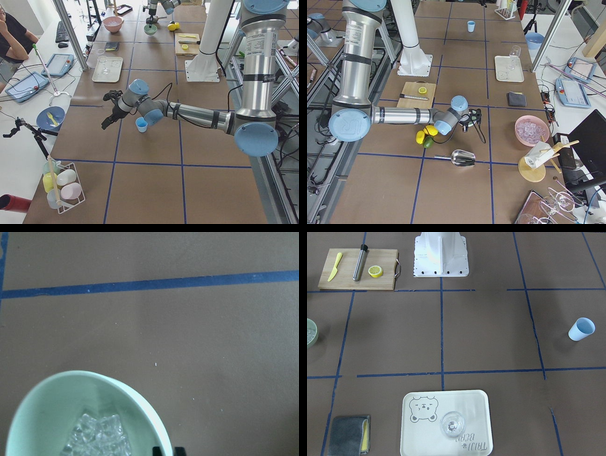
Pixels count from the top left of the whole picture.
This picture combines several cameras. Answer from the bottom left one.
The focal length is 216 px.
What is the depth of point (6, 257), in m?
0.256
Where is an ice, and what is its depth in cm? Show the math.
Position in the image: (98, 437)
Opposite edges: (70, 434), (126, 434)
Span in pixels = 126 - 70 = 56 px
Actual span: about 5.3 cm
Depth = focal length * actual span / span in pixels = 216 * 5.3 / 56 = 20.4 cm
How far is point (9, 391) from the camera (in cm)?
23.1
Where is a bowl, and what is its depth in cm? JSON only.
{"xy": [47, 408], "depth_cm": 19.6}
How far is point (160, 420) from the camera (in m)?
0.198
